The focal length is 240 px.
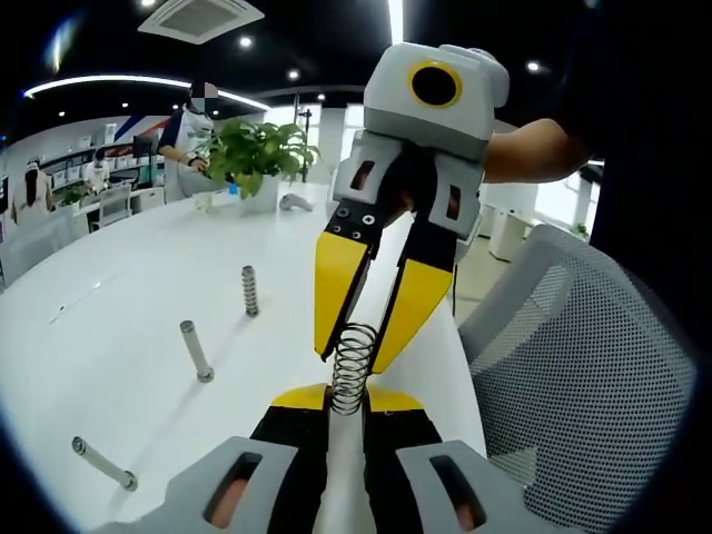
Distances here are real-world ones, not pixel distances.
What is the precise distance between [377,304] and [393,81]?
0.247 metres

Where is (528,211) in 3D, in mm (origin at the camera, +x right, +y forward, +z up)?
(3413, 3486, 1231)

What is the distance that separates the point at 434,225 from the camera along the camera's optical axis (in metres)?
0.101

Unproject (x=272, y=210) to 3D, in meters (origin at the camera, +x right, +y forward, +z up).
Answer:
(-0.274, 0.752, 0.221)

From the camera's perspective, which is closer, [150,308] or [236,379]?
[236,379]

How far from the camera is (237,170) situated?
0.598 meters

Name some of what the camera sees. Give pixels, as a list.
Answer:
- grey mesh chair (567, 367)

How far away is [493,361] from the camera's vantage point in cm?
22.4

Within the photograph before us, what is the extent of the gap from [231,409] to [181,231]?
1.826 feet

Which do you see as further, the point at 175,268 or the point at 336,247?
the point at 175,268

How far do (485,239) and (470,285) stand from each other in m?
2.377

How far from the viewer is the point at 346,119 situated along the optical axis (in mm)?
4186

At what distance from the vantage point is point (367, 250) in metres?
0.095

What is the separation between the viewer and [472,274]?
2384 millimetres

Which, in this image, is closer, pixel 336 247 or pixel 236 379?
pixel 336 247

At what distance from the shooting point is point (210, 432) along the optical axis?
11.6cm

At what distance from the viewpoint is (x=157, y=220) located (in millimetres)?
611

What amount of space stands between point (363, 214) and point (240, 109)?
19.881 ft
